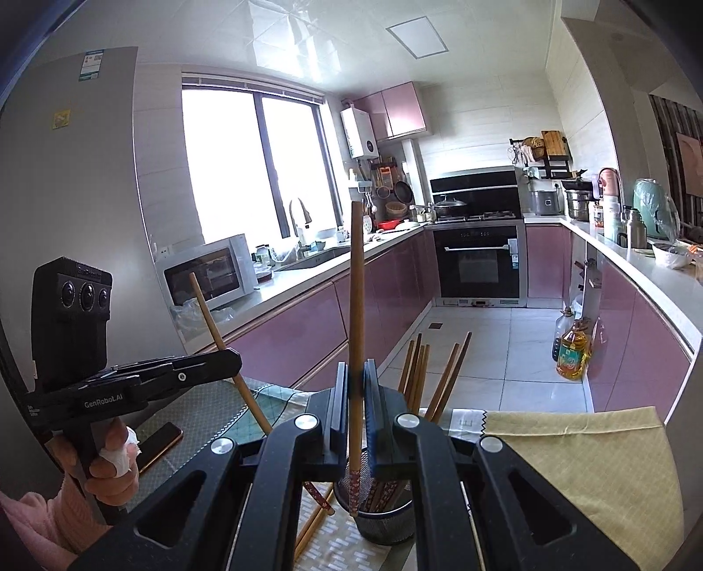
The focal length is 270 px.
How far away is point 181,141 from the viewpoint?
1.024 metres

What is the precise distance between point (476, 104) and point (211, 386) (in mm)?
3029

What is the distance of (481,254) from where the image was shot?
2.101 m

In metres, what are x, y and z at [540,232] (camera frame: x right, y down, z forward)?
(1.499, -0.574, 1.733)

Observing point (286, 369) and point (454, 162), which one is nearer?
point (286, 369)

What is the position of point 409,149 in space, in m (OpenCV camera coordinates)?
(0.585, -1.624, 2.453)

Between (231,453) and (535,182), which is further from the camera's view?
(535,182)

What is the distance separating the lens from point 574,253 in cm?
140.9

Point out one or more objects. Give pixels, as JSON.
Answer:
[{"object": "mesh cup", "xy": [387, 523]}]

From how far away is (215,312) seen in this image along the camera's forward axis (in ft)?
2.553

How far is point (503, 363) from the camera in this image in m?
1.498

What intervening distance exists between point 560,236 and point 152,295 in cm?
248.5

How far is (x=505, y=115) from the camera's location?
184.2 centimetres

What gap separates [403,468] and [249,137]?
2048 mm

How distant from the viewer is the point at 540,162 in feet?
5.995

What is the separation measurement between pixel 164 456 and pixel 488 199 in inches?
108.40

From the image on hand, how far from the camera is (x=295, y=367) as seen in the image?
3.453 ft
